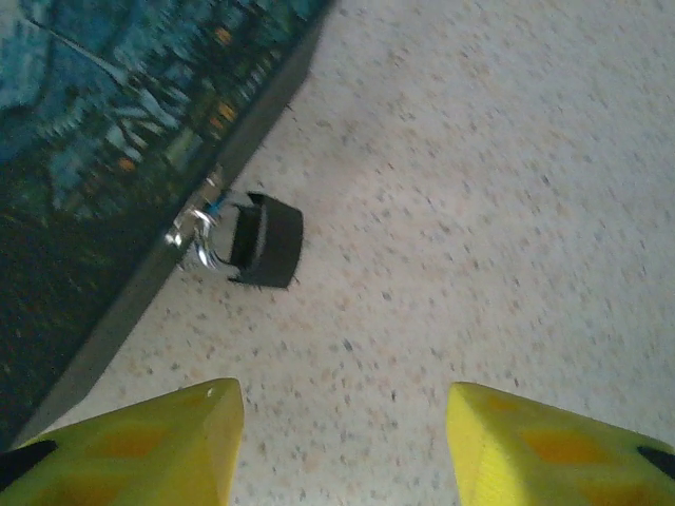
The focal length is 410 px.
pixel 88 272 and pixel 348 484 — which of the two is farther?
pixel 348 484

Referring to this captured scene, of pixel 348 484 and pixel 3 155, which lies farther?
pixel 348 484

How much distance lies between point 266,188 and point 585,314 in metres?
0.163

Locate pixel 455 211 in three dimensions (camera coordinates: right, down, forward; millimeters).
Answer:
(53, -18, 185)

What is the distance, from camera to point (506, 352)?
0.187 m

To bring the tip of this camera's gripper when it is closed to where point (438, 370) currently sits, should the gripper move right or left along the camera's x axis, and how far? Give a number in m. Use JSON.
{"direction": "right", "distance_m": 0.043}

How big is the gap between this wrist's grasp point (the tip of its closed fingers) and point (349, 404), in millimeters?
81

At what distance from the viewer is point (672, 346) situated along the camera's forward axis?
0.689 feet

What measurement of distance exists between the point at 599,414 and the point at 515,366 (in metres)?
0.054

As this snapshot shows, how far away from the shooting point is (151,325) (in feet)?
0.501

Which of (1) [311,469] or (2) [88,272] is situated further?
(1) [311,469]

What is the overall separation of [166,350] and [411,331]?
0.325ft

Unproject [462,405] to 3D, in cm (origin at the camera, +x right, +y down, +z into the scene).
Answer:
(2.5, 3.0, 8.1)

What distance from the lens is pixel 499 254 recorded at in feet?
0.620

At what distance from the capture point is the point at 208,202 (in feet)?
0.370

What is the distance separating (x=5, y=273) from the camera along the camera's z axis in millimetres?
78

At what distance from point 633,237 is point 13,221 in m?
0.250

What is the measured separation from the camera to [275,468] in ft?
0.526

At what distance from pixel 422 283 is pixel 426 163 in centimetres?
5.3

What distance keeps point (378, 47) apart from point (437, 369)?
0.471 ft

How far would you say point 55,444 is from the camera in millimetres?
63

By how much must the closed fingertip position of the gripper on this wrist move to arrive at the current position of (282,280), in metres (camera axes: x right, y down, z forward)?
(-0.022, -0.024, 0.060)

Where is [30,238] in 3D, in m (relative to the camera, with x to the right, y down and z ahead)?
(-0.060, -0.003, 0.080)

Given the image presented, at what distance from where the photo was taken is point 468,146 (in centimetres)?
18.8

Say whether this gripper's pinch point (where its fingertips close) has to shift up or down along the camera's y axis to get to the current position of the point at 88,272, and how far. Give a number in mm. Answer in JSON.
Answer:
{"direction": "up", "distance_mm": 30}
